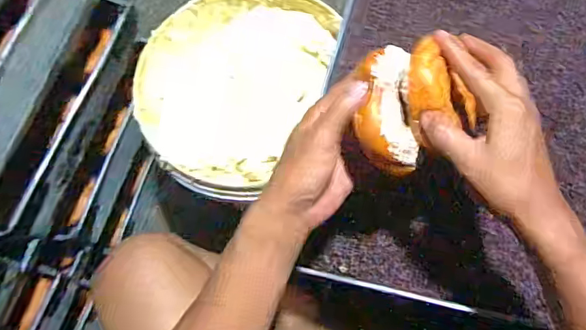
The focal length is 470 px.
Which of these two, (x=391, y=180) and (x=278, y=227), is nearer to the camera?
(x=278, y=227)

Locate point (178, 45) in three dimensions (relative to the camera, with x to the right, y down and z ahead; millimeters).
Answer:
(-162, -176, 730)

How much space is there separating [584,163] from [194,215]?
49.3cm

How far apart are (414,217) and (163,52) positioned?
43.5 centimetres

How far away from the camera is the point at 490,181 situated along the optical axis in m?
0.317

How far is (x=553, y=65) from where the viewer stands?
54.8 centimetres

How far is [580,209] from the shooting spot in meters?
0.492

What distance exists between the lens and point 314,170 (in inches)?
14.69

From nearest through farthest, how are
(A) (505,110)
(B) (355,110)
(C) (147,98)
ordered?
1. (A) (505,110)
2. (B) (355,110)
3. (C) (147,98)

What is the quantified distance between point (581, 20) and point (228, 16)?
52.1 cm

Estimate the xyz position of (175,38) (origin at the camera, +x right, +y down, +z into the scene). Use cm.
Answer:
(-16.5, -18.5, 72.4)

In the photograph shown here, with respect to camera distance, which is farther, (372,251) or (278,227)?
(372,251)

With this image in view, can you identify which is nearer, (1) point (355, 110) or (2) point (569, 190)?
(1) point (355, 110)

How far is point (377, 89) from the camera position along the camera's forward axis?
1.132ft

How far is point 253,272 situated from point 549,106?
15.69 inches

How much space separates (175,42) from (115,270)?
0.319m

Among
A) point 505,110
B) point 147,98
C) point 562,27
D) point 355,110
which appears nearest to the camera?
point 505,110

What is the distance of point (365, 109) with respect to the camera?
35.1 cm

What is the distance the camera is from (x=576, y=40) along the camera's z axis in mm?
551

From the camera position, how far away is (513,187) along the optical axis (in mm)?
307

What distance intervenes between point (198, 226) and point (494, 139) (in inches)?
17.65

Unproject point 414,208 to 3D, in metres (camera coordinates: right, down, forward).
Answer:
(0.135, 0.049, 0.514)

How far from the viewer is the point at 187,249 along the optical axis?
669 mm
